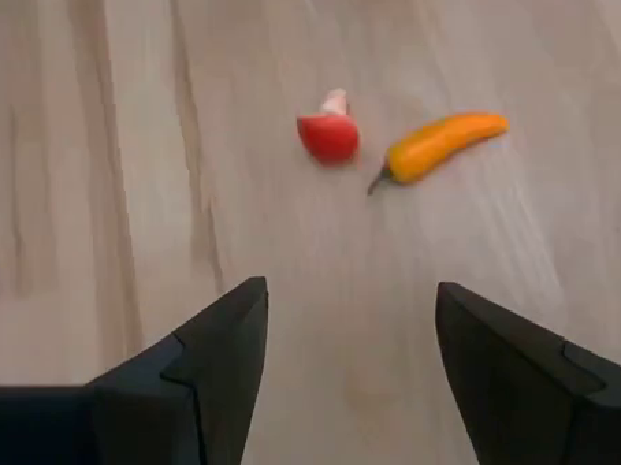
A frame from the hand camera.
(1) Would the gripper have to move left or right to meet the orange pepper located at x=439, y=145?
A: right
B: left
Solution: A: right
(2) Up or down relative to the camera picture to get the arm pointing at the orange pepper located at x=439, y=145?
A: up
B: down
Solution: A: up
